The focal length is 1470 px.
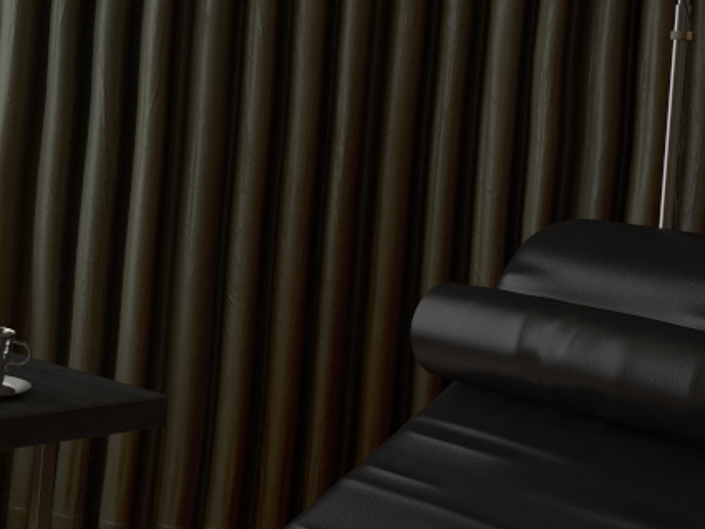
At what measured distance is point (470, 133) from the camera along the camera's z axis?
2.91 m

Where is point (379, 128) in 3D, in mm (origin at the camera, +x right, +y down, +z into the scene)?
(53, -269, 2885)

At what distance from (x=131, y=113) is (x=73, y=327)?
43cm

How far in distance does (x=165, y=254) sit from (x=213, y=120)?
0.29 meters

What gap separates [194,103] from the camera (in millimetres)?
2811

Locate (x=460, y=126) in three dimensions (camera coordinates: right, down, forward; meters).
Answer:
(0.21, -0.27, 2.85)

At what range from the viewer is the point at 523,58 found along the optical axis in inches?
113

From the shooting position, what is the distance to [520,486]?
6.01 ft

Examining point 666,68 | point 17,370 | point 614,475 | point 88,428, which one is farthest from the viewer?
point 666,68

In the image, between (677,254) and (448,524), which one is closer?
(448,524)

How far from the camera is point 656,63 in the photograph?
2740mm

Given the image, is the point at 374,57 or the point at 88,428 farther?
the point at 374,57

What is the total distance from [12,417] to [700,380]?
0.84 m

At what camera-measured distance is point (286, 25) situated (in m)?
2.87

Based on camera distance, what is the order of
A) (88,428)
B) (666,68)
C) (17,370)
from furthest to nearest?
(666,68), (17,370), (88,428)

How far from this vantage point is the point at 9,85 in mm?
2842

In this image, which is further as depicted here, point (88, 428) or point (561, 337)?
point (88, 428)

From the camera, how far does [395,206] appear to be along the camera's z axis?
2861 millimetres

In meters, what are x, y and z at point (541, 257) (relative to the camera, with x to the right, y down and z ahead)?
(0.27, -0.01, 2.10)

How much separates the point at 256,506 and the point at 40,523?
0.71 metres

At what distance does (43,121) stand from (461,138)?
0.82 metres

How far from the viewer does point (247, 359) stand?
9.34ft

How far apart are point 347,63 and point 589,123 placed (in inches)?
18.8
